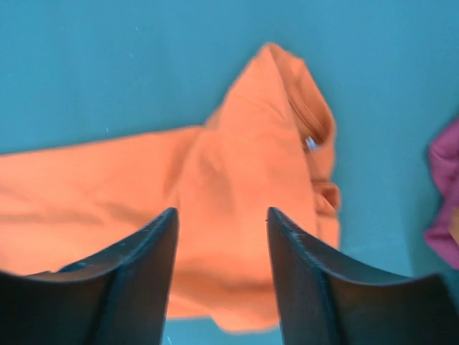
Centering the tool tip on the orange cloth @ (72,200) calls for a sideways translation of 160 mm to the left.
In the pointing direction, the distance still to close between the jaws and the orange cloth is 87 mm.
